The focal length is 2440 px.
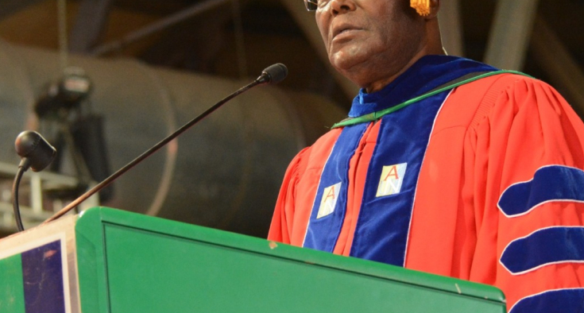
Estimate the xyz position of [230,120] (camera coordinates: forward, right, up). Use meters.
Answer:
(12.74, -0.32, 0.19)

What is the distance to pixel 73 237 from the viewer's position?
235cm

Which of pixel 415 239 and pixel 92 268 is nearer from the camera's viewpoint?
pixel 92 268

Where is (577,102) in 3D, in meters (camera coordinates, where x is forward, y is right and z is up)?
(15.89, 1.86, 0.35)

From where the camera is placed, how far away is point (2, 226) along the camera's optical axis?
10.5 metres

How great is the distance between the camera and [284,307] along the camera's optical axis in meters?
2.61

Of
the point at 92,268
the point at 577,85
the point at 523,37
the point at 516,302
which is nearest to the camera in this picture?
the point at 92,268

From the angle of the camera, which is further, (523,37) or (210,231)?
(523,37)

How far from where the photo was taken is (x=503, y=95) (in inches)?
148

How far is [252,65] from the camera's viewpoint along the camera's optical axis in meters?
19.4

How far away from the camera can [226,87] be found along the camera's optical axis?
13.7m

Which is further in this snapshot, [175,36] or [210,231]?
[175,36]

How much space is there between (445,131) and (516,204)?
0.42 metres

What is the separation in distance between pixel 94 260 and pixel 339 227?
1.50 meters

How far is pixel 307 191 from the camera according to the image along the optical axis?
4.27 m

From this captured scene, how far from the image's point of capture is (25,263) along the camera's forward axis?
248cm

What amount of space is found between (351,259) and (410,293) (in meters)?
0.10

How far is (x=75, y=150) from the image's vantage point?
11432 millimetres

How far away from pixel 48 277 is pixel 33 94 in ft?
30.4

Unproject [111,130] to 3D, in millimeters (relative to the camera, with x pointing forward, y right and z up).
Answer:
(11916, -881, 126)

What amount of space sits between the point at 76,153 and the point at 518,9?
226 cm

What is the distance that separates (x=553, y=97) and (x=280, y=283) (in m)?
1.21

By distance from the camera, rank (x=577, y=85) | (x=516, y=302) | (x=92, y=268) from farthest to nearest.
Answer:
(x=577, y=85) > (x=516, y=302) > (x=92, y=268)
